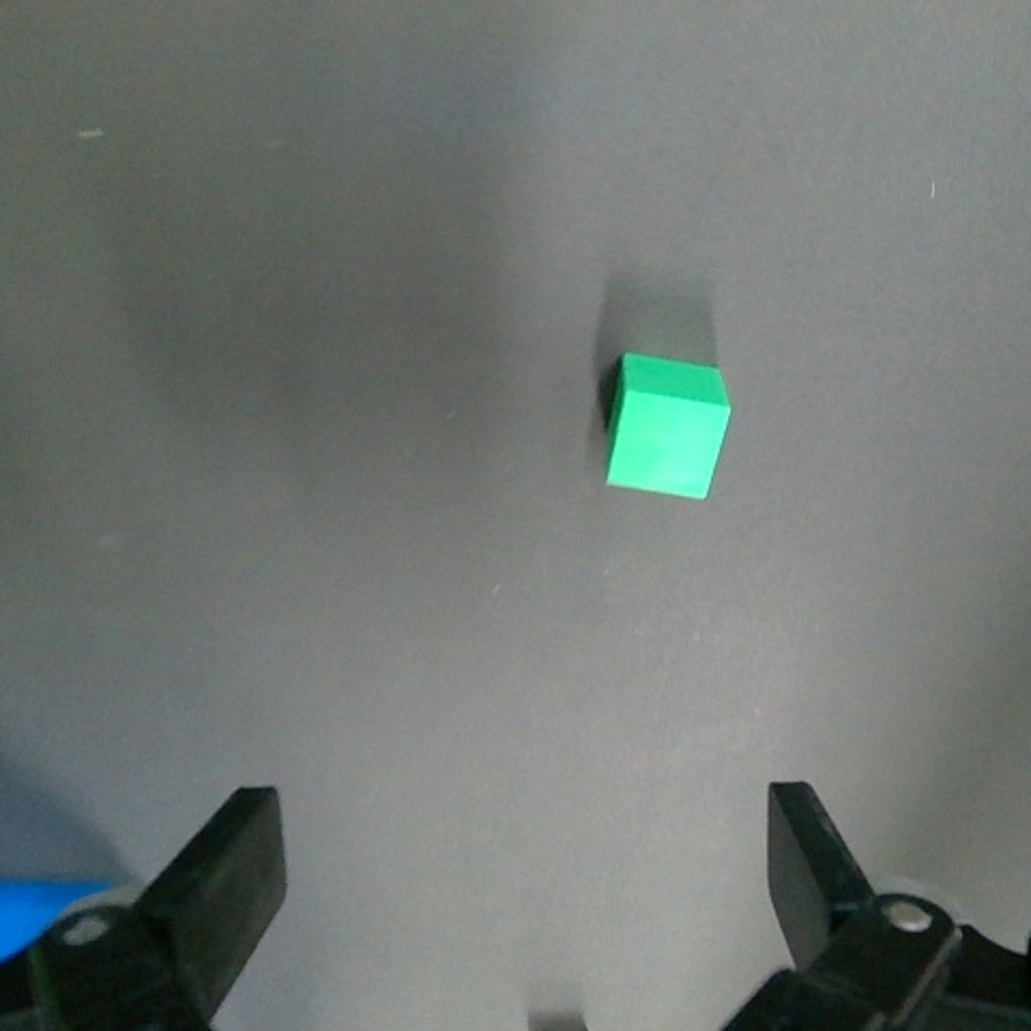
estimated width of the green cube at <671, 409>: 1.4 inches
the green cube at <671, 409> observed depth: 10.4 inches
